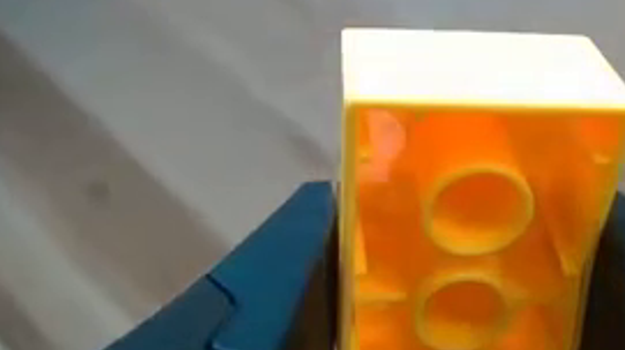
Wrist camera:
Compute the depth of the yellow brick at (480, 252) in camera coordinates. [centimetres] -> It's roughly 8.5 centimetres from the lens.
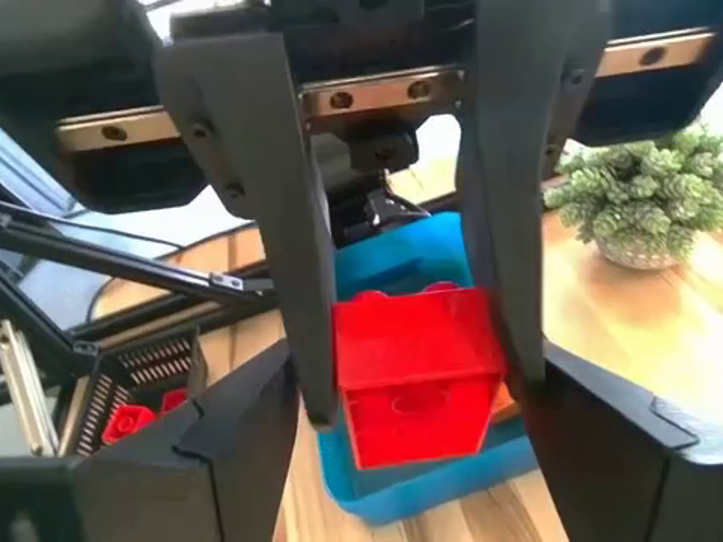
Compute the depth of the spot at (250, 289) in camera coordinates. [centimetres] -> It's roughly 55.0 centimetres from the lens.
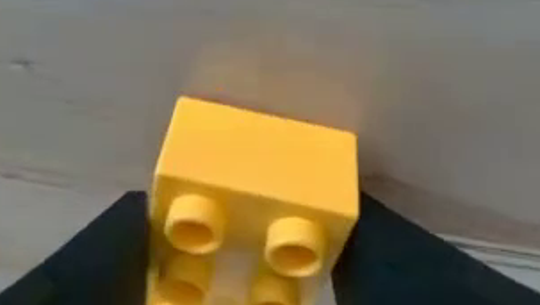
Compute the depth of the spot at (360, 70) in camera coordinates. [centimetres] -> It's roughly 9.9 centimetres from the lens.
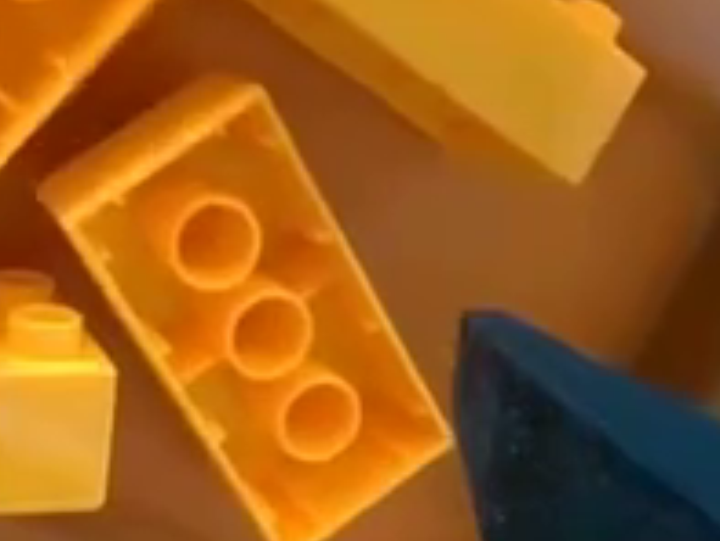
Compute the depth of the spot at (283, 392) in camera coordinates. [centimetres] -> It's roughly 15.8 centimetres from the lens.
